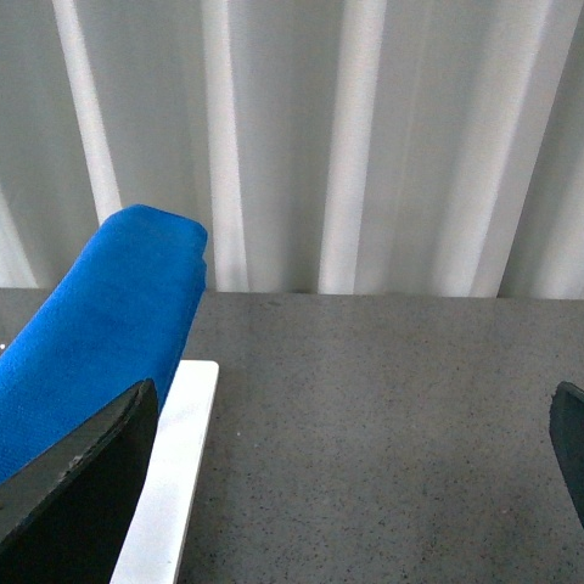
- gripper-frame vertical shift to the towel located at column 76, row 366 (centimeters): 9.2 down
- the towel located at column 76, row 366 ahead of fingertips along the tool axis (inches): 5.2
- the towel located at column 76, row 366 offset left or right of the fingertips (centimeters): 13.2 to the left
